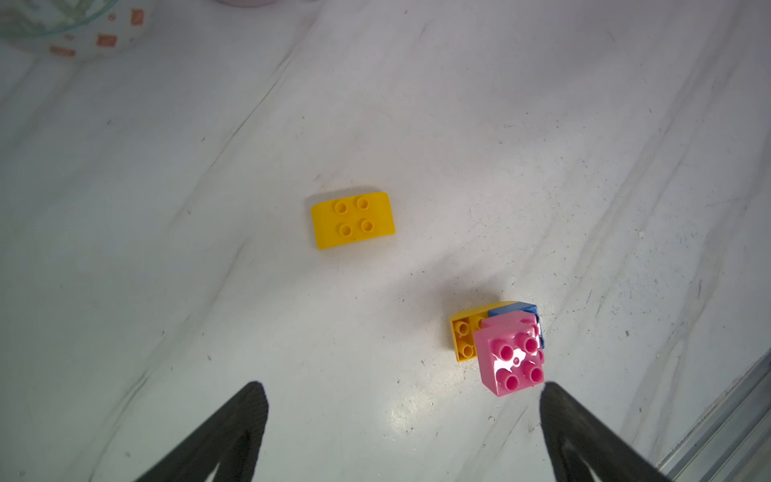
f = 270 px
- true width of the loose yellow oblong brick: 31 millimeters
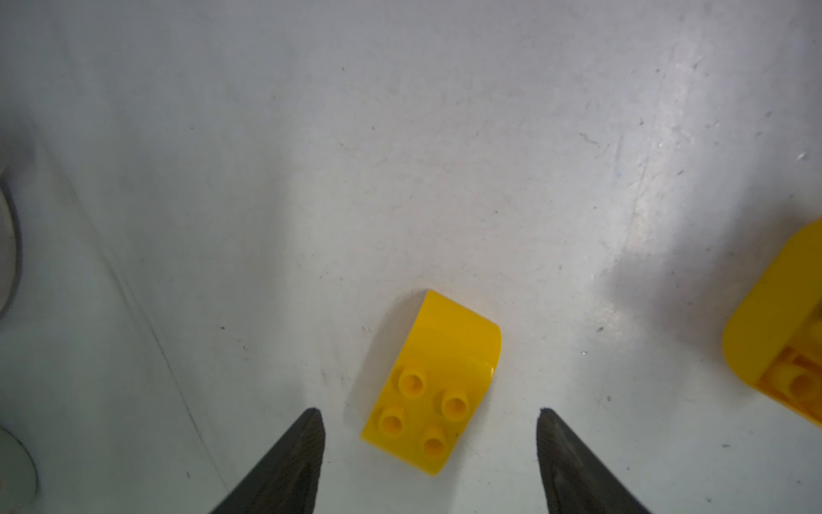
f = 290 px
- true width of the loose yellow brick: 30 millimeters
